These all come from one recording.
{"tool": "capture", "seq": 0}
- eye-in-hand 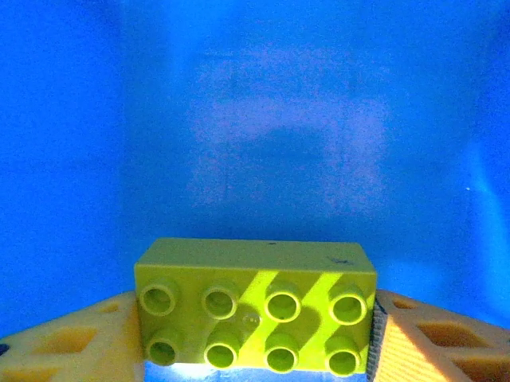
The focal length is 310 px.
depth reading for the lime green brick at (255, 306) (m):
0.082
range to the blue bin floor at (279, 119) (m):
0.111
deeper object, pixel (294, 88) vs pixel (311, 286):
pixel (294, 88)
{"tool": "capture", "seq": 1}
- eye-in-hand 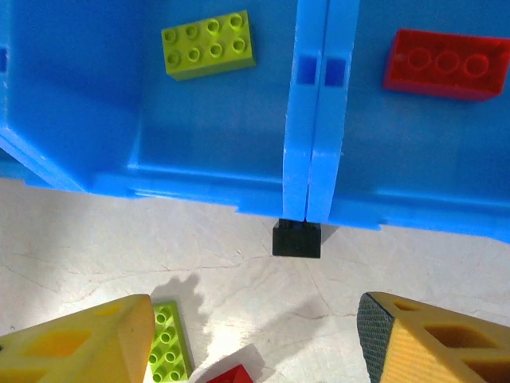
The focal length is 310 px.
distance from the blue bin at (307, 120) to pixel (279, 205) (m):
0.070
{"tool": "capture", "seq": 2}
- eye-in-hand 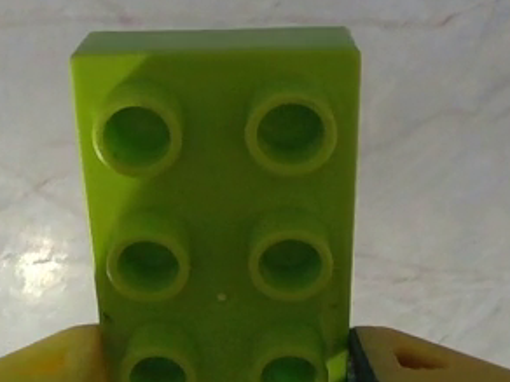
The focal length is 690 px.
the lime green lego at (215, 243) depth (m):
0.079
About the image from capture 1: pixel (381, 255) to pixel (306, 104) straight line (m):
0.150
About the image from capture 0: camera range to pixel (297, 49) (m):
0.107
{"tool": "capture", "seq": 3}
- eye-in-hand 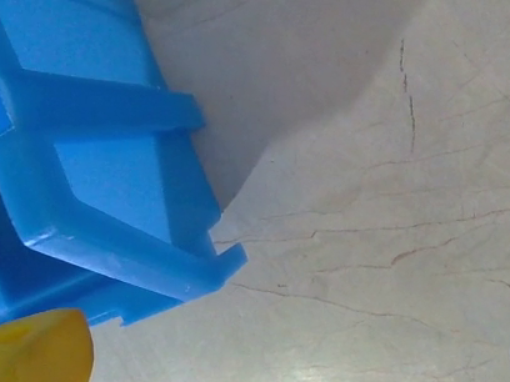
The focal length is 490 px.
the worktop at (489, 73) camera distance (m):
0.179
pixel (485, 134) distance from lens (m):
0.183
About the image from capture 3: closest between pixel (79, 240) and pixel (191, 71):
pixel (79, 240)
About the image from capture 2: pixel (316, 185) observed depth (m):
0.076
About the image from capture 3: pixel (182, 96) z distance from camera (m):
0.208
